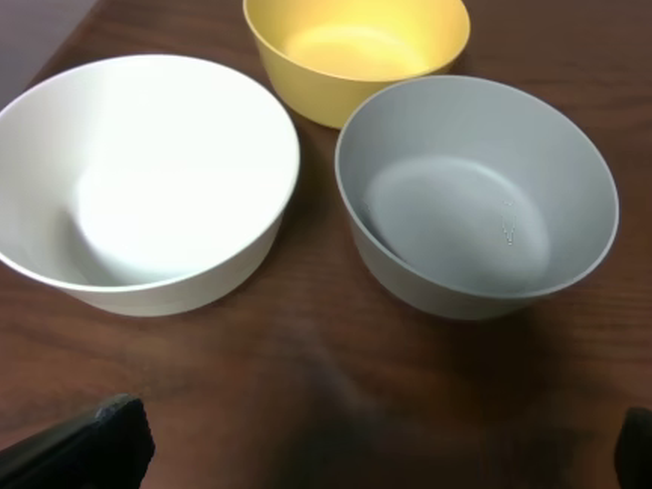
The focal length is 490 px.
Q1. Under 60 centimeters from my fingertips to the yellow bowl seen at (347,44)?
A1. Yes.

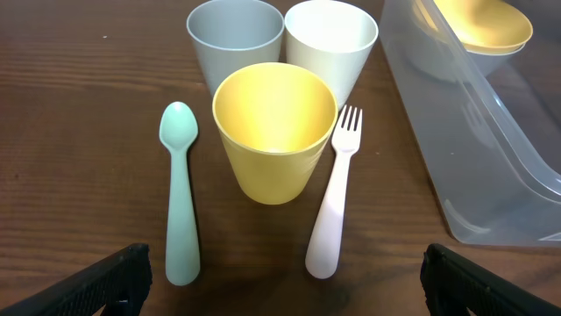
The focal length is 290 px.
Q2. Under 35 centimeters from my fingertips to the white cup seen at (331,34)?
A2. Yes.

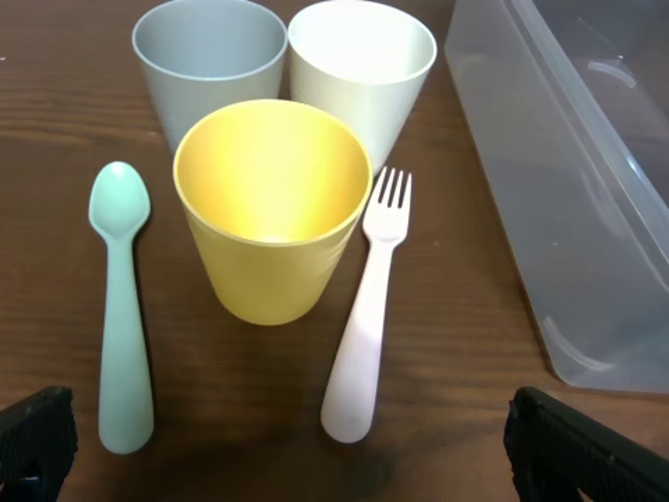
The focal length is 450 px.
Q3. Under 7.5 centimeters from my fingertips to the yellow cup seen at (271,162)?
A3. No.

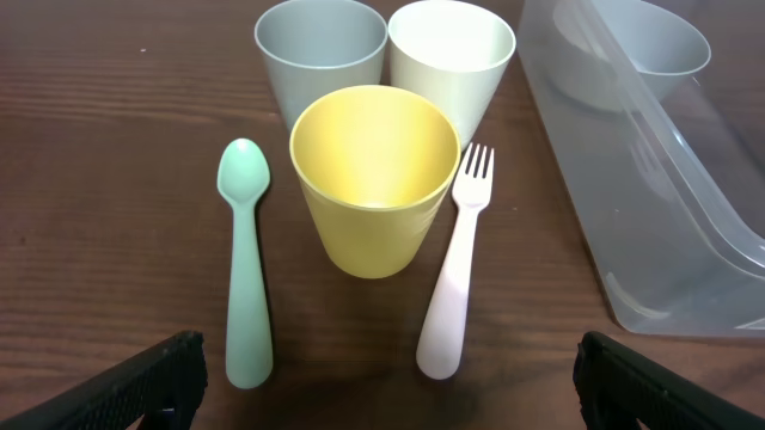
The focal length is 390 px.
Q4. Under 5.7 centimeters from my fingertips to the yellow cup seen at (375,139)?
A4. No.

